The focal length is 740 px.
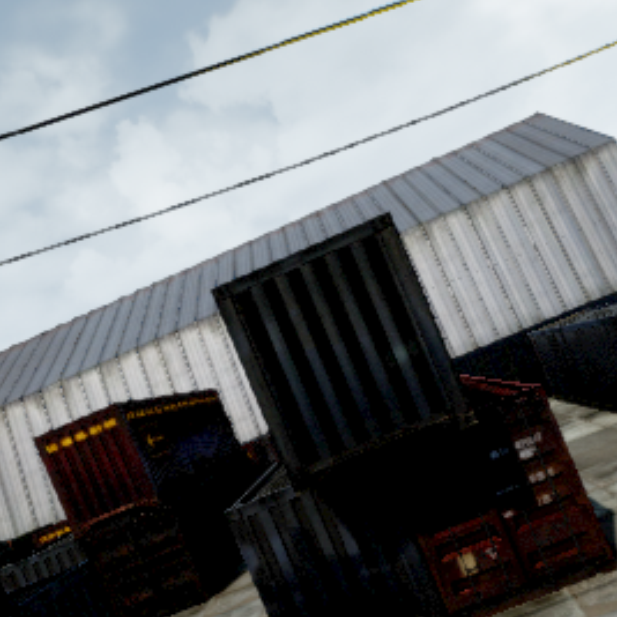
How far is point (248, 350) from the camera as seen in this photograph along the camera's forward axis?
990 cm

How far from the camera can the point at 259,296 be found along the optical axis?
9.96m

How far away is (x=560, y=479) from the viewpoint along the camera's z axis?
10940mm

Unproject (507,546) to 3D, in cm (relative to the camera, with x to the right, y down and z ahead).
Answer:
(303, 366, 1090)

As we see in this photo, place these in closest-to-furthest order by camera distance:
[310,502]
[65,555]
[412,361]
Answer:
[412,361] → [310,502] → [65,555]

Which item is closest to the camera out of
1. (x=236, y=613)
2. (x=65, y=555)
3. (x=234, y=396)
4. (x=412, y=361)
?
(x=412, y=361)

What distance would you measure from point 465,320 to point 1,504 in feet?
107

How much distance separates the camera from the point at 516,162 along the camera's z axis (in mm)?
50999

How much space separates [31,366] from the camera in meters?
55.0

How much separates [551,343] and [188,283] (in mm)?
35310

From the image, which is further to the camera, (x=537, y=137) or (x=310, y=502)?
(x=537, y=137)

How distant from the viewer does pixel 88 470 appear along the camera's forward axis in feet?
65.4

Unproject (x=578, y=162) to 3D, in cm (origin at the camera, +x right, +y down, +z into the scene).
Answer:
(1686, -878, 4737)

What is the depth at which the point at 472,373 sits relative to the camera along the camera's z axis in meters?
32.2

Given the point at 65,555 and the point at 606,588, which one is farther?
the point at 65,555

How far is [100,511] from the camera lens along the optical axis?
1980 cm

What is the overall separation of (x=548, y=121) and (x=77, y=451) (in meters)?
47.0

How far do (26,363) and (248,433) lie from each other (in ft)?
66.9

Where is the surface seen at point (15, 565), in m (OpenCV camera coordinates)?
(-8.23, 7.25, 20.06)

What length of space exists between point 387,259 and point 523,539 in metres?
4.82

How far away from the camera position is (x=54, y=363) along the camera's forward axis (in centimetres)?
5329

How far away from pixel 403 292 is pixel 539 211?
39798 millimetres
